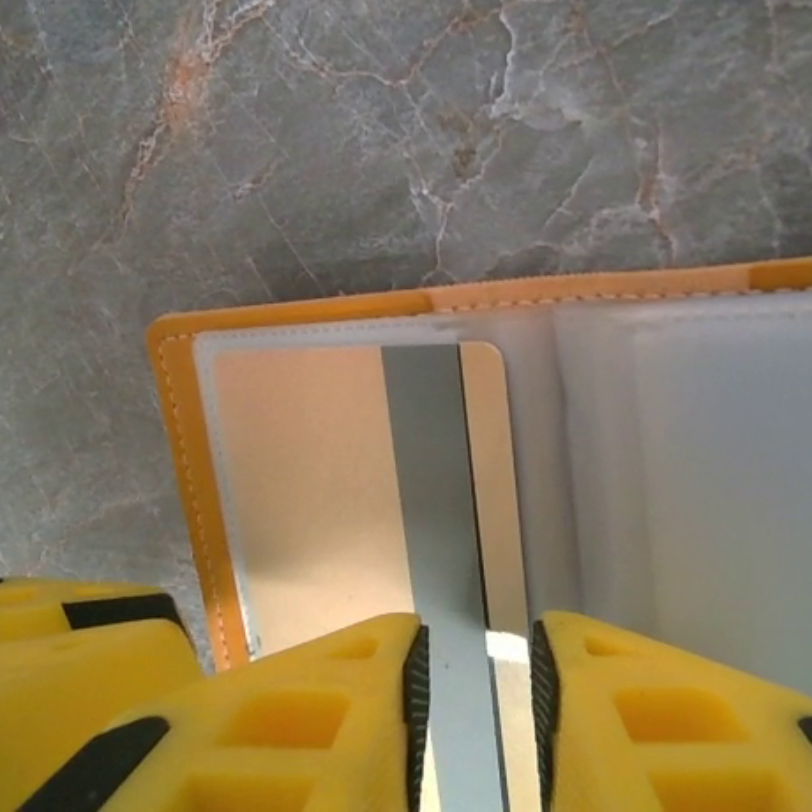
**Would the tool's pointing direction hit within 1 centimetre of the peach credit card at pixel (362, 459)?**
Nope.

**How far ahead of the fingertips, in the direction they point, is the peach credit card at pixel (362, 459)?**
About 0.8 inches.

